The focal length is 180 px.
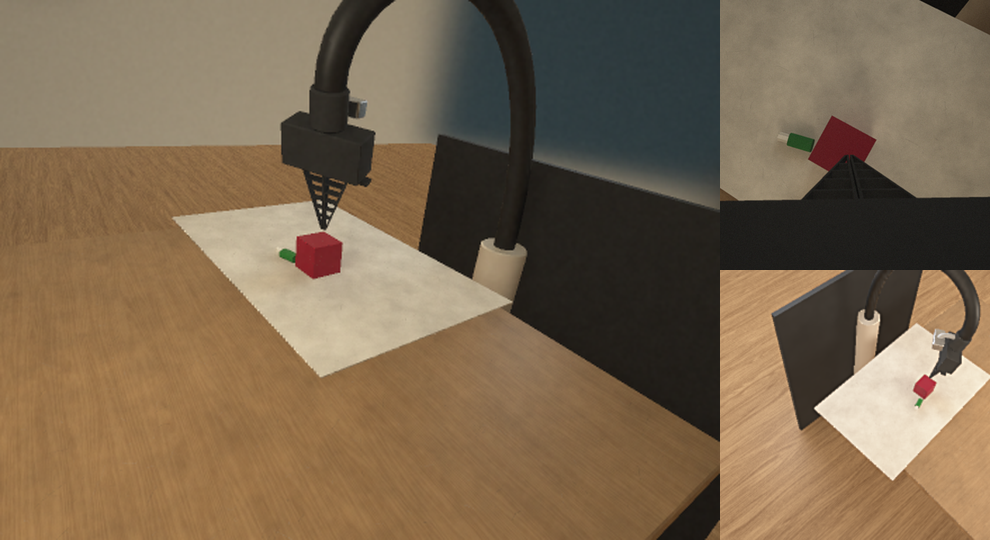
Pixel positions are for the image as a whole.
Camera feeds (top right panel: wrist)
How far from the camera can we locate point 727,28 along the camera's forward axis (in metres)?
0.253

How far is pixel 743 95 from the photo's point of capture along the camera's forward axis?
0.250m

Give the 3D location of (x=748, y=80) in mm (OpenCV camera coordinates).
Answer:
(-153, -78, 250)

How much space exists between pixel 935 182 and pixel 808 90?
0.683 ft

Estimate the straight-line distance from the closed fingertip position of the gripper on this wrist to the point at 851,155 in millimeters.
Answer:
6

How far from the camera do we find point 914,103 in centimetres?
24.9

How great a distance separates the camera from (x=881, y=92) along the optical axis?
249 mm

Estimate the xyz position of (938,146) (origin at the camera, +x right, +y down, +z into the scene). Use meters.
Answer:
(0.107, 0.014, 0.247)

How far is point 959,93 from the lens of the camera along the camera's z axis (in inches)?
9.81

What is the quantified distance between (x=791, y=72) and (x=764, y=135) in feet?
0.316

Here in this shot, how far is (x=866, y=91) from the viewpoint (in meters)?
0.249

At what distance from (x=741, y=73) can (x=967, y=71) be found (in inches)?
12.13

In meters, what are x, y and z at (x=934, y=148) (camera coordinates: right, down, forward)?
(0.102, 0.018, 0.247)

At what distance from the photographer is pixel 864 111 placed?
9.78 inches

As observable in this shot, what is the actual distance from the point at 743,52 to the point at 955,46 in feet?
0.961

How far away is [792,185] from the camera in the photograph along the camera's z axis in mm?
245

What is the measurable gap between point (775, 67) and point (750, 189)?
17.5 centimetres

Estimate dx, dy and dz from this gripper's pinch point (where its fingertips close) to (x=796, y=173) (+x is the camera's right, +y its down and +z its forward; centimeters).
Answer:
(-7.5, 3.2, 7.5)

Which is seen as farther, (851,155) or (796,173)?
(796,173)

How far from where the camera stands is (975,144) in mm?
247

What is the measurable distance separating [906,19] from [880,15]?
0.035 m
